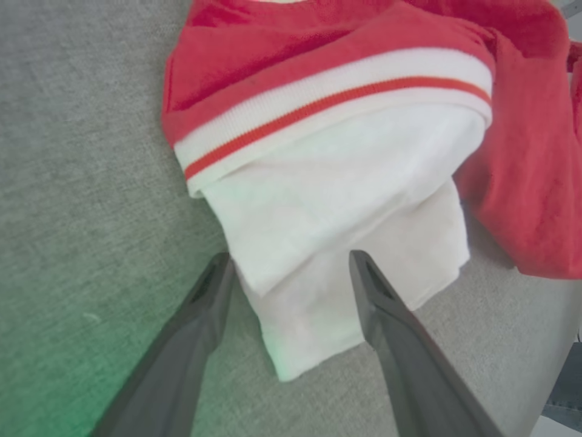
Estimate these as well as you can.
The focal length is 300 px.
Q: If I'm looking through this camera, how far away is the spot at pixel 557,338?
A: approx. 0.26 metres
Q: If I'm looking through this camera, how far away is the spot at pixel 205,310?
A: approx. 0.08 metres
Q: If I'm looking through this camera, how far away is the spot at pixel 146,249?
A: approx. 0.10 metres
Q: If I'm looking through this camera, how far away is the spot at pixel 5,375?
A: approx. 0.08 metres
